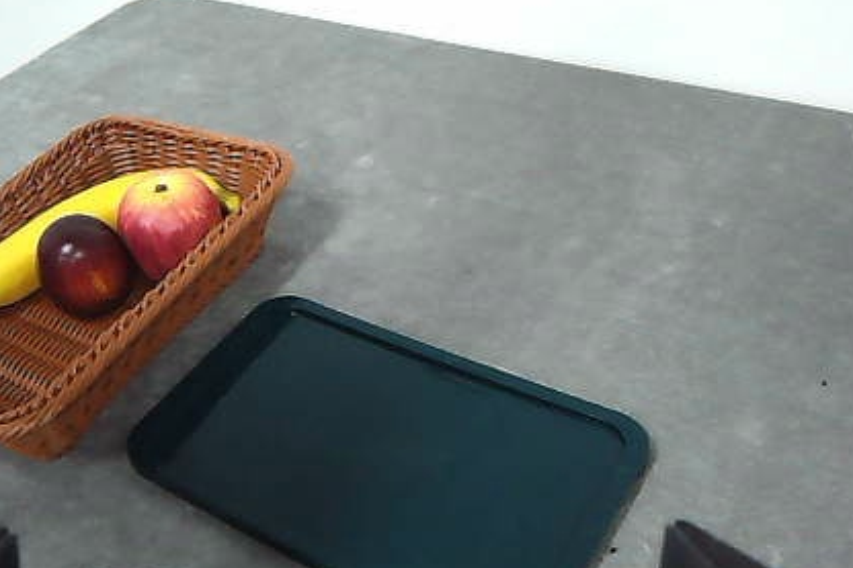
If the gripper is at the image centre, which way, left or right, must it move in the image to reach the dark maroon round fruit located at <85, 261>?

left

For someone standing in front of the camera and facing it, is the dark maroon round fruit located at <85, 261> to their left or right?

right

